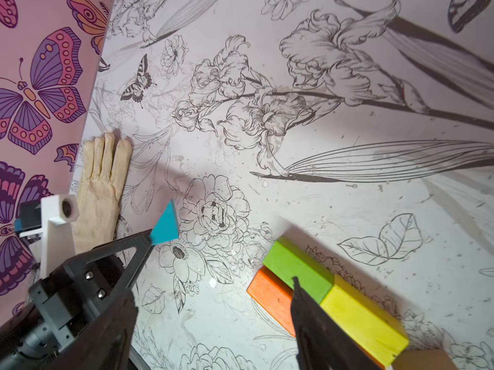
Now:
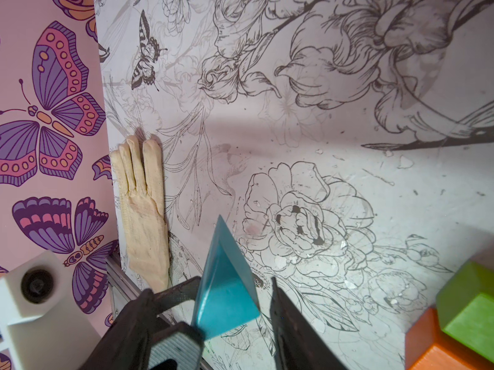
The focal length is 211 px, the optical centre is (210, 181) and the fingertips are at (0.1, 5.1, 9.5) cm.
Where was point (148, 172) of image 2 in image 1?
[116, 163]
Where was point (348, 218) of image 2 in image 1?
[238, 211]
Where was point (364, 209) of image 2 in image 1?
[246, 206]
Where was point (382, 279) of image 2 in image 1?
[248, 247]
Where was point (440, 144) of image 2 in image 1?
[277, 177]
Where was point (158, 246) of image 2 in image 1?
[107, 225]
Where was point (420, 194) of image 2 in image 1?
[269, 200]
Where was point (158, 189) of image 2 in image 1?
[121, 178]
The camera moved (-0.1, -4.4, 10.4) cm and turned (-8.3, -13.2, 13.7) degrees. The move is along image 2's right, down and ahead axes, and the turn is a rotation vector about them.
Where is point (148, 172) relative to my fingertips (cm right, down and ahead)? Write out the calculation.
In image 1: (116, 163)
Lens distortion: small, but non-square pixels can throw off triangulation
Estimated depth ≈ 30.5 cm
Right of the camera = (x - centre x) · depth / focal length = (148 - 210) · 30.5 / 211 = -9.0 cm
Down from the camera = (y - centre y) · depth / focal length = (172 - 181) · 30.5 / 211 = -1.3 cm
From the fingertips = (right, down, depth) - fingertips = (-9.0, -1.3, 30.5) - (0.1, 5.1, 9.5) = (-9.1, -6.4, 21.0) cm
Would the fingertips close on that exact spot? no
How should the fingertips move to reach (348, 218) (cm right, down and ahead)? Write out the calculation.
In image 1: (238, 211)
Lens distortion: small
With the camera's turn undone = (238, 211) rotated by (8.3, 13.2, -13.7) degrees = (292, 167)
Shift in x = 292 - 348 = -56 px
Pixels from centre = 292 - 210 = 82 px
Depth = (focal length · move right - pixels from centre · move ahead) / shift = (211 · (-0.1) - 82 · 10.4) / (-56) = (-21.1 - 852.8) / (-56) = -873.9 / (-56) = 15.6 cm
Right of the camera = (x - centre x) · depth / focal length = (348 - 210) · 15.6 / 211 = 10.2 cm
Down from the camera = (y - centre y) · depth / focal length = (218 - 181) · 15.6 / 211 = 2.7 cm
From the fingertips = (right, down, depth) - fingertips = (10.2, 2.7, 15.6) - (0.1, 5.1, 9.5) = (10.1, -2.4, 6.1) cm
Would the fingertips close on that exact spot? no
